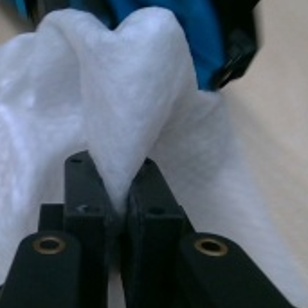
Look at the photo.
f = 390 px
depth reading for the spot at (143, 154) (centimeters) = 9
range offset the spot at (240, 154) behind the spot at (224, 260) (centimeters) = 7
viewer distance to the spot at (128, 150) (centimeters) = 9
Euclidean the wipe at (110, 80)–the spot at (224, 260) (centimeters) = 4
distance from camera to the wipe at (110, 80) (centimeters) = 9
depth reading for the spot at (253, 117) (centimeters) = 15
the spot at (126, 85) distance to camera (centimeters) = 8
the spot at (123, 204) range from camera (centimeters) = 9
